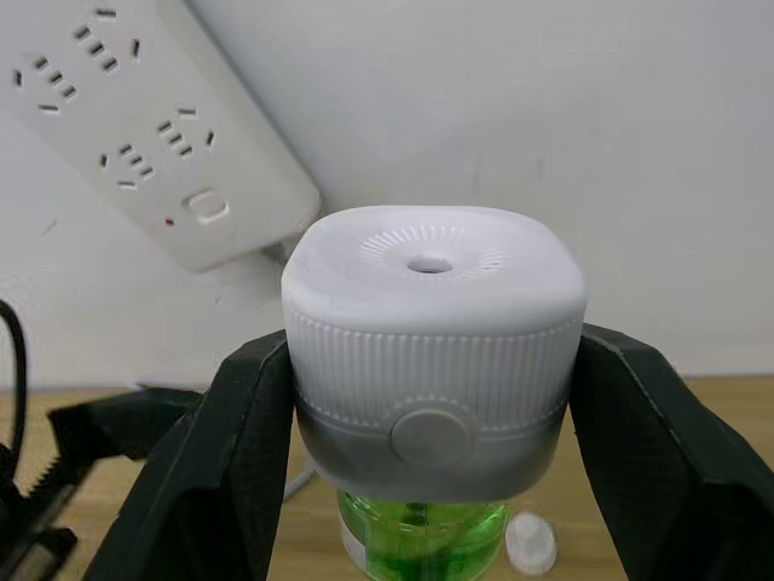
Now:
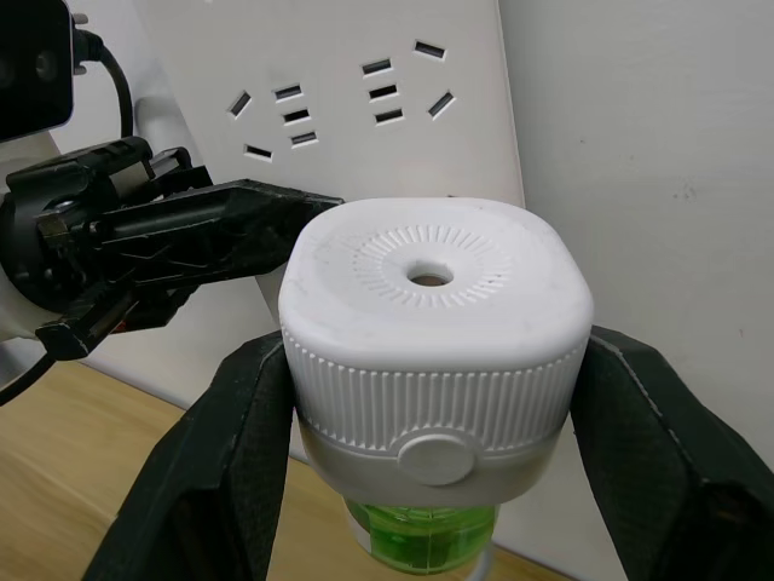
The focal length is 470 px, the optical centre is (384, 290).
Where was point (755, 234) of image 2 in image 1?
[413, 72]
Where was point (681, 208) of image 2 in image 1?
[362, 69]
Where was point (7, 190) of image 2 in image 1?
out of view
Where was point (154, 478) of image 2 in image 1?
on the gripper
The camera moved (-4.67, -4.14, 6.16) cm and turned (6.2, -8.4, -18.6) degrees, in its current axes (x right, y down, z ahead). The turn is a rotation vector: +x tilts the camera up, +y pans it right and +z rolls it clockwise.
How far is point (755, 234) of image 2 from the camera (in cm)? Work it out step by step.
Match in image 1: (413, 72)
Lens distortion: too large to triangulate
Depth by eye: about 14.0 cm
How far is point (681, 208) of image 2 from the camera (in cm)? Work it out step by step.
Match in image 1: (362, 69)
Lens distortion: small
Corrected for the turn = (362, 69) rotated by (-6.2, 8.4, 18.6) degrees = (491, 140)
Shift in x = 491 - 681 = -190 px
Pixels from centre = 491 - 384 = 107 px
Depth = (focal length * move right - pixels from centre * move ahead) / shift = (470 * (-4.67) - 107 * 6.16) / (-190) = (-2194.9 - 659.12) / (-190) = -2854.02 / (-190) = 15.0 cm
